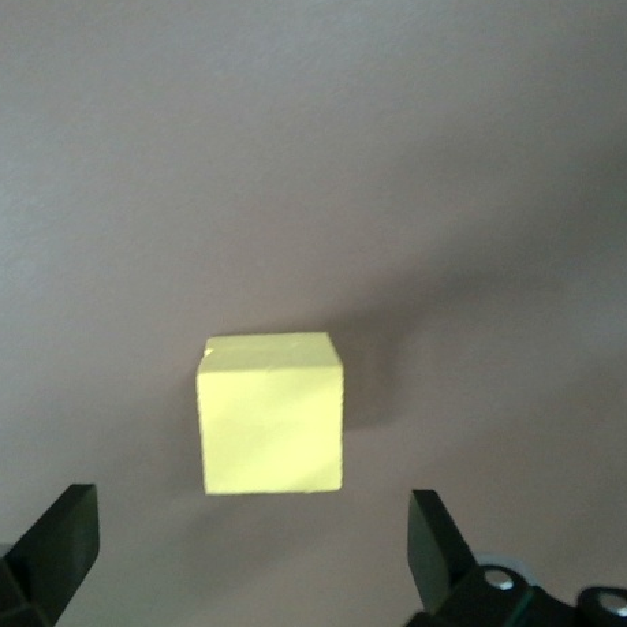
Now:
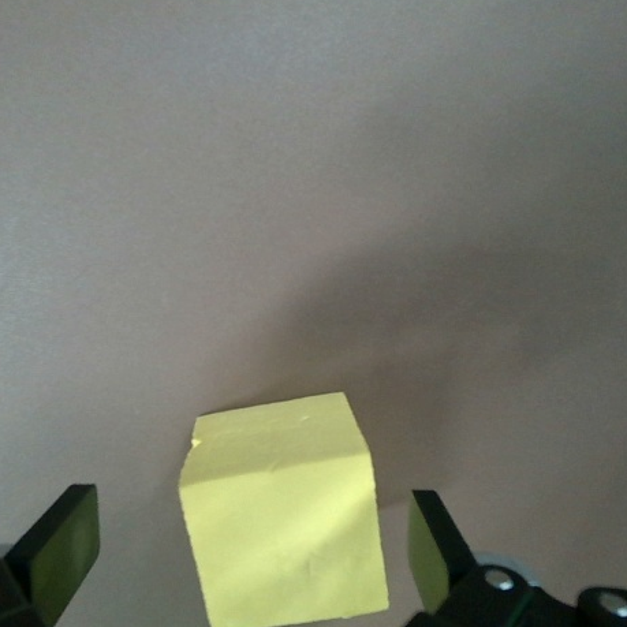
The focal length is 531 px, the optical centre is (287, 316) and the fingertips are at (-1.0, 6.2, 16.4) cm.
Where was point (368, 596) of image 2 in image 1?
[326, 478]
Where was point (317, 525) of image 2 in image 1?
[296, 416]
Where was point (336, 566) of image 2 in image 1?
[306, 450]
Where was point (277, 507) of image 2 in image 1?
[269, 398]
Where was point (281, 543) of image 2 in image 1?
[268, 427]
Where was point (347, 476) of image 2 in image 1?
[323, 381]
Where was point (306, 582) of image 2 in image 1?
[282, 461]
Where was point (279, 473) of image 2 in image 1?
[273, 373]
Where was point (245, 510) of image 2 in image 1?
[244, 398]
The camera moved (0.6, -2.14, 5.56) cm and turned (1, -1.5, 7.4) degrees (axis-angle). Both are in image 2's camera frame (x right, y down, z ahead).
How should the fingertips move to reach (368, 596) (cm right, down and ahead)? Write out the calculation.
In image 1: (326, 478)
Lens distortion: small
Corrected for the turn = (326, 478) rotated by (-1, 1.5, -7.4) degrees = (362, 481)
Shift in y = 481 - 596 = -115 px
Pixels from centre = 481 - 316 = 165 px
Depth = (focal length × move down - pixels from centre × move ahead) / shift = (531 × (-2.14) - 165 × 5.56) / (-115) = (-1136.34 - 917.4) / (-115) = -2053.74 / (-115) = 17.9 cm
Right of the camera = (x - centre x) × depth / focal length = (368 - 287) × 17.9 / 531 = 2.7 cm
Down from the camera = (y - centre y) × depth / focal length = (596 - 316) × 17.9 / 531 = 9.4 cm
From the fingertips = (right, down, depth) - fingertips = (2.7, 9.4, 17.9) - (-1.0, 6.2, 16.4) = (3.7, 3.2, 1.5) cm
If I closed now, would that point be between the fingertips? no
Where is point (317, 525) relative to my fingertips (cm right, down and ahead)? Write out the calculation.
In image 1: (296, 416)
Lens distortion: small
Corrected for the turn = (296, 416) rotated by (-1, 1.5, -7.4) degrees = (323, 423)
Shift in y = 423 - 525 = -102 px
Pixels from centre = 423 - 316 = 107 px
Depth = (focal length × move down - pixels from centre × move ahead) / shift = (531 × (-2.14) - 107 × 5.56) / (-102) = (-1136.34 - 594.92) / (-102) = -1731.26 / (-102) = 17.0 cm
Right of the camera = (x - centre x) × depth / focal length = (317 - 287) × 17.0 / 531 = 1.0 cm
Down from the camera = (y - centre y) × depth / focal length = (525 - 316) × 17.0 / 531 = 6.7 cm
From the fingertips = (right, down, depth) - fingertips = (1.0, 6.7, 17.0) - (-1.0, 6.2, 16.4) = (2.0, 0.5, 0.6) cm
If I closed now, would that point be between the fingertips? maybe
